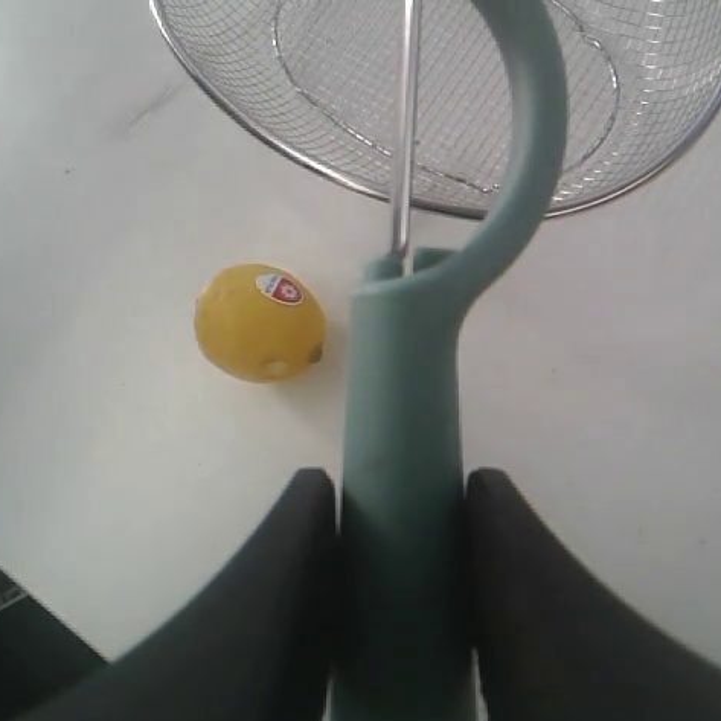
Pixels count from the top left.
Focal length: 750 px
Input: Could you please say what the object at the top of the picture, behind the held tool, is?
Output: It is a round metal wire mesh basket or strainer.
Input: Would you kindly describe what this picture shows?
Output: A dark gripper holds a teal-handled tool with a curved arm and a thin metal part over a white surface, with a yellow lemon and a round wire mesh basket nearby.
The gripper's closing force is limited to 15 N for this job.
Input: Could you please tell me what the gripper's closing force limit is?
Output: 15 N
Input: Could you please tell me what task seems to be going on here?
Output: The gripper is holding a kitchen tool above a white surface, perhaps to move it or put it down.
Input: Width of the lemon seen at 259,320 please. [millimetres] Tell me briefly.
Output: Something like 61 millimetres.
